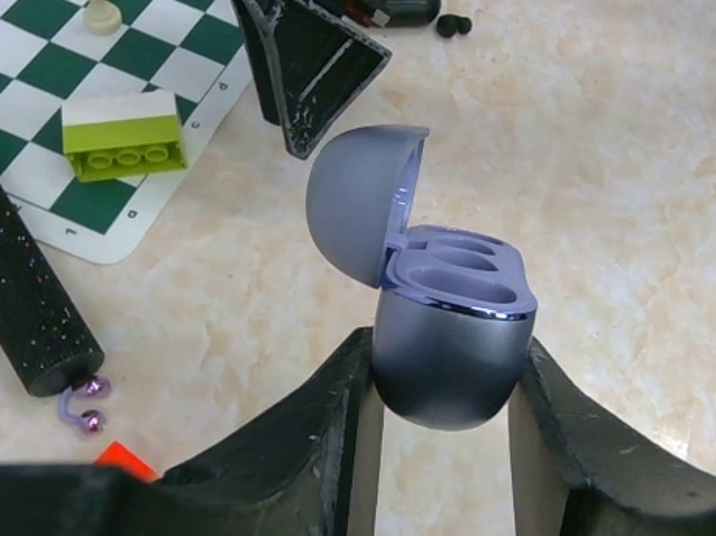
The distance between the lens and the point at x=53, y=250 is 0.415 m.
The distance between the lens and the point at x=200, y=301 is 0.405 m.
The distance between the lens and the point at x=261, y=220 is 0.432 m.
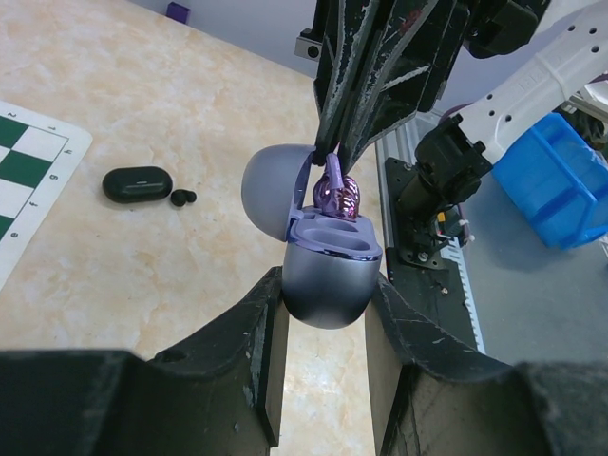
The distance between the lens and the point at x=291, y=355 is 0.403 m.
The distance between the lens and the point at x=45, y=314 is 0.340 m.
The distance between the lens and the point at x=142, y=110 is 0.511 m.
